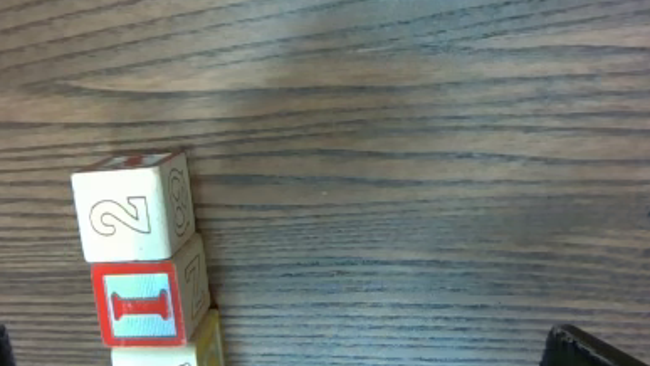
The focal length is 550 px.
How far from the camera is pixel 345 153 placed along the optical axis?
0.623 feet

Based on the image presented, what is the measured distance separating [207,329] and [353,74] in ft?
0.335

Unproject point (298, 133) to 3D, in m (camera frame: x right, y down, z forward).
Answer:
(-0.010, -0.017, 0.189)

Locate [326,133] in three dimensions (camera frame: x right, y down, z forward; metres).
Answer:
(0.000, -0.017, 0.189)

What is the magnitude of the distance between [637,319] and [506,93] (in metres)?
0.090

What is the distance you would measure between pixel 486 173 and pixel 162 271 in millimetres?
112

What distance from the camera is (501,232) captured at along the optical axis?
0.193 metres

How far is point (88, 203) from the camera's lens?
169 mm

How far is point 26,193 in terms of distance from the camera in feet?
0.662

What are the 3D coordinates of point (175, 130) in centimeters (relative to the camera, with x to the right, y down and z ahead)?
(-5.4, -1.9, 19.2)

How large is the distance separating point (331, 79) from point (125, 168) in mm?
74

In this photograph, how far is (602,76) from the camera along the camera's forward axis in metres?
0.179

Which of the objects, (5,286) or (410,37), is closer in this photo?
(410,37)

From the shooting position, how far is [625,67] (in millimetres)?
178

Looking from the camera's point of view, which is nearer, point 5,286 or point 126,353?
point 126,353

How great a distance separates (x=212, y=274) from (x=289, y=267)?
0.097 feet

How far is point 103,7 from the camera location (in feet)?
0.602

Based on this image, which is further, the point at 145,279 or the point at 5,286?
the point at 5,286

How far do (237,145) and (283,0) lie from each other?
5.2 centimetres

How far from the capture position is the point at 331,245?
0.198 meters

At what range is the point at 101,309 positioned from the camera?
17.7 cm
